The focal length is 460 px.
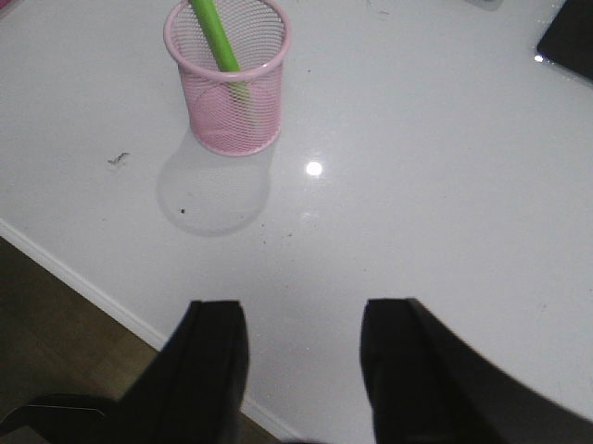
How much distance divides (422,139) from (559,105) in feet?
0.476

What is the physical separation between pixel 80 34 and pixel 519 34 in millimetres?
446

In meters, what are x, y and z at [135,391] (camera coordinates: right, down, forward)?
(-0.028, 0.032, 0.082)

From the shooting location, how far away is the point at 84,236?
35.3cm

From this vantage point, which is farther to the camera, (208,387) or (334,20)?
(334,20)

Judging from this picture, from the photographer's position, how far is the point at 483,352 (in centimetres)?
33.1

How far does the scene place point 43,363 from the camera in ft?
3.256

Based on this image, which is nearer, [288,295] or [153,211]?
[288,295]

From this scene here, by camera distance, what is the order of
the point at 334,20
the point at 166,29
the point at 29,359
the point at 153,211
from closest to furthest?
the point at 166,29 → the point at 153,211 → the point at 334,20 → the point at 29,359

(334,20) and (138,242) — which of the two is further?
(334,20)

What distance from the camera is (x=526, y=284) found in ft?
1.171

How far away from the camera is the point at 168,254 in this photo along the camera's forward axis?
0.350 metres

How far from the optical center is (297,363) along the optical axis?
31.9 cm

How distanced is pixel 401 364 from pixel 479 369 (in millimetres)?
14

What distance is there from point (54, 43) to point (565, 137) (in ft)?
1.600

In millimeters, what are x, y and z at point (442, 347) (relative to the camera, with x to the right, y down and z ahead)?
(29, 27, 90)

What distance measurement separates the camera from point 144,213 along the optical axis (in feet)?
1.196

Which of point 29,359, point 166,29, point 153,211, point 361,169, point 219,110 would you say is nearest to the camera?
point 166,29

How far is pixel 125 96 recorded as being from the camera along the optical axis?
415 millimetres

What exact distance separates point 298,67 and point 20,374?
3.061 feet

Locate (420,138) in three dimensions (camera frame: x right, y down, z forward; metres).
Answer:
(0.115, -0.066, 0.415)

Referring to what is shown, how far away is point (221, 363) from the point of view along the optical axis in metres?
0.089

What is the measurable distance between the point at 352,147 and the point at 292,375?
0.199 m
